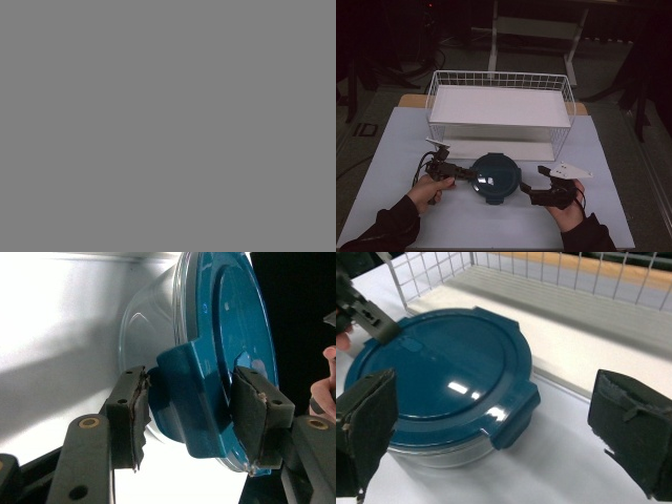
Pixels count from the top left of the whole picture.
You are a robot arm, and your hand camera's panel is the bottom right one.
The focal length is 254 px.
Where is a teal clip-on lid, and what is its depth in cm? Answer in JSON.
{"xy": [447, 368], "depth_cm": 19.0}
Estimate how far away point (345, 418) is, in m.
0.065
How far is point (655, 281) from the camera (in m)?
0.350
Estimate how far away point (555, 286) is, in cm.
35.7
